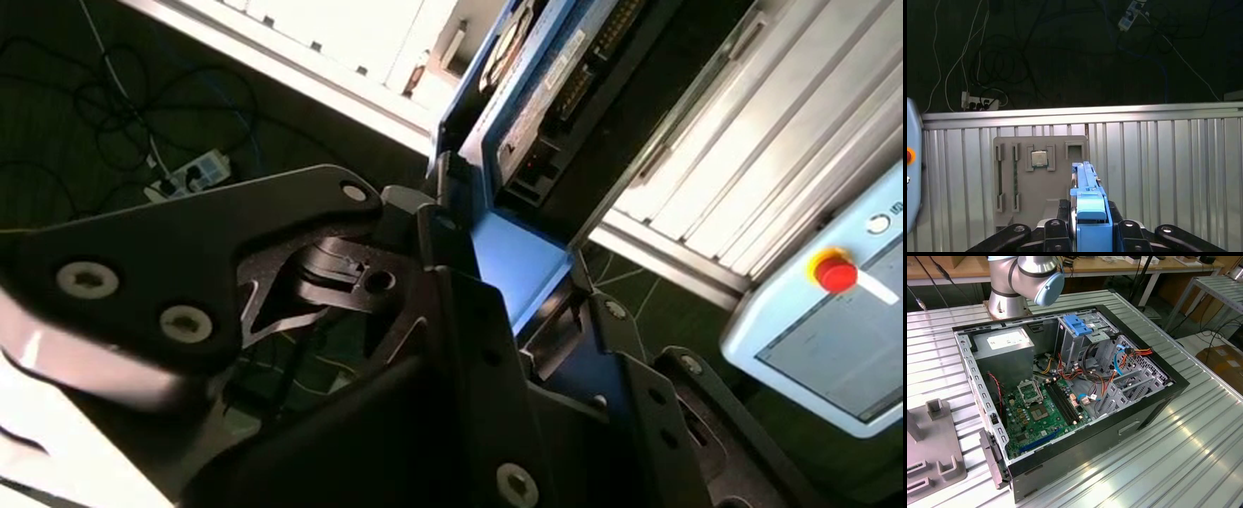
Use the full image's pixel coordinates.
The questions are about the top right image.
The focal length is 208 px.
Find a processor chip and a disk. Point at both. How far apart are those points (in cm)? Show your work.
Processor chip: at (1038, 158), depth ≈ 44.7 cm
Disk: at (1086, 184), depth ≈ 16.3 cm
Difference across the image ≈ 9.1 cm
Depth difference = 44.7 − 16.3 = 28.4 cm
Distance = √(difference across the image² + depth difference²) = √(9.1² + 28.4²) = 29.8 cm
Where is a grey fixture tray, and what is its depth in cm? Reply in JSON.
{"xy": [1038, 174], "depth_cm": 45.7}
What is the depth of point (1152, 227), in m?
0.474
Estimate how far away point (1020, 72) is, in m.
1.279
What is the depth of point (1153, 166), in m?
0.474
